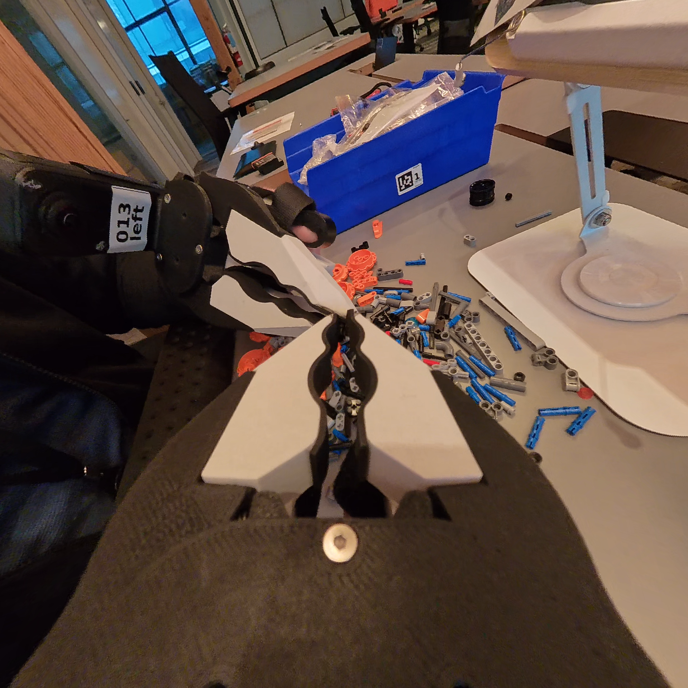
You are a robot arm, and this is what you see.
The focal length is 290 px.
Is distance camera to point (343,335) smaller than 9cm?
no

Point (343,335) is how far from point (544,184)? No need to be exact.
Somewhere around 39cm.

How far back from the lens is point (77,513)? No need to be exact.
I'd say 24cm.

